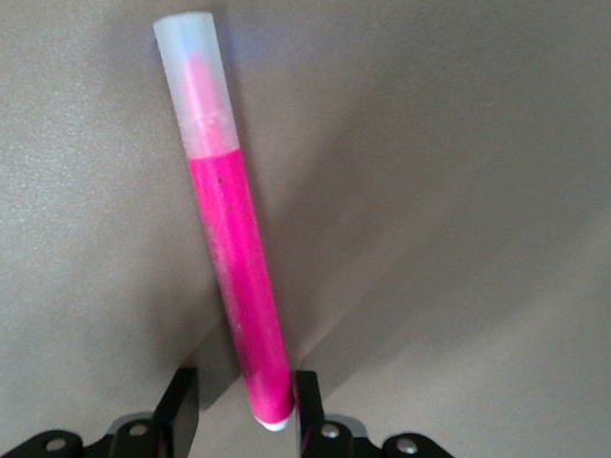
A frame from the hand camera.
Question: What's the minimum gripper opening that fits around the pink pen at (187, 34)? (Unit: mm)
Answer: Best guess: 15 millimetres.

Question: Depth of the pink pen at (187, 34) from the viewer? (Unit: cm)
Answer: About 10.8 centimetres.

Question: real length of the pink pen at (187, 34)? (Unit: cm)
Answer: I'd say 13.1 centimetres.

